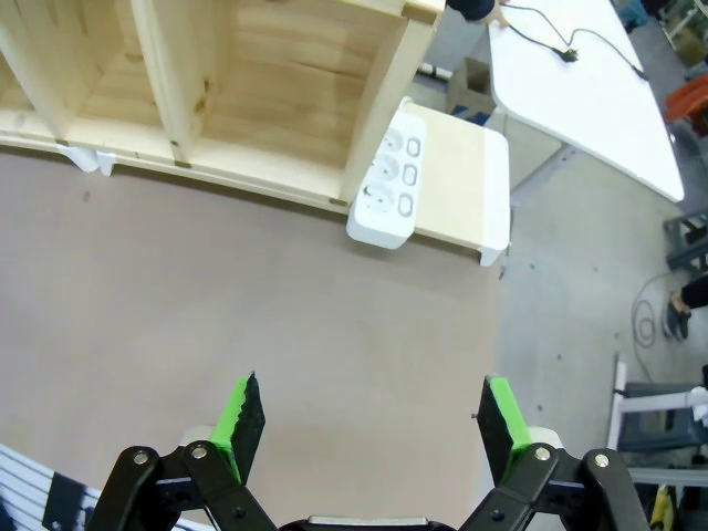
**For this photo, is the spot at x=356, y=48 or the spot at x=673, y=435 closer to the camera?**
The spot at x=356, y=48.

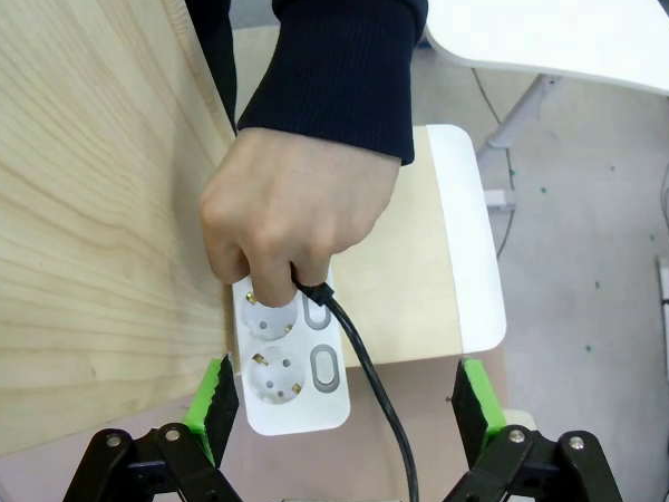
**For this photo, is the spot at x=464, y=97 or the spot at x=473, y=478 closer to the camera?**
The spot at x=473, y=478.

